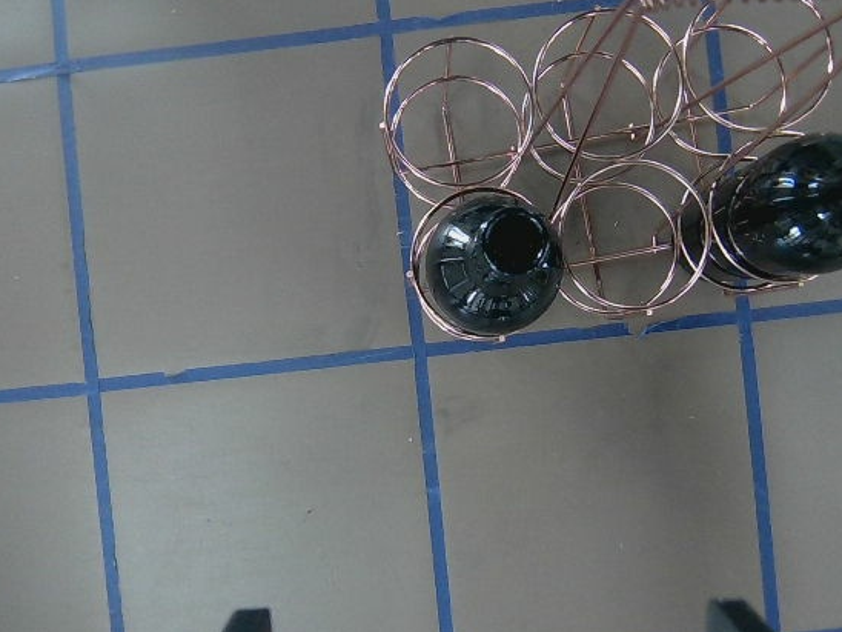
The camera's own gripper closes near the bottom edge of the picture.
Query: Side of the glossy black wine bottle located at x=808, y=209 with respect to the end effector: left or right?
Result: Right
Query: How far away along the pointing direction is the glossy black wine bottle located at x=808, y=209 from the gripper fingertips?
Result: About 19.6 cm
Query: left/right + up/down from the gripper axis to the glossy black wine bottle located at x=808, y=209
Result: Right 17.1 cm, up 11.3 cm
